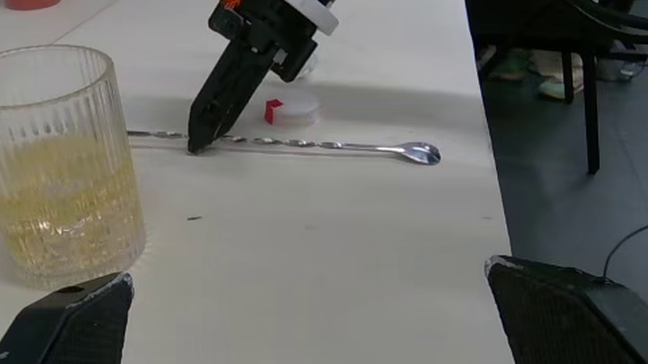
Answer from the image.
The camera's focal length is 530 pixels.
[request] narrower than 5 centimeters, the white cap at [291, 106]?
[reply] yes
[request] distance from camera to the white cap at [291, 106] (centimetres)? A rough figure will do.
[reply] roughly 38 centimeters
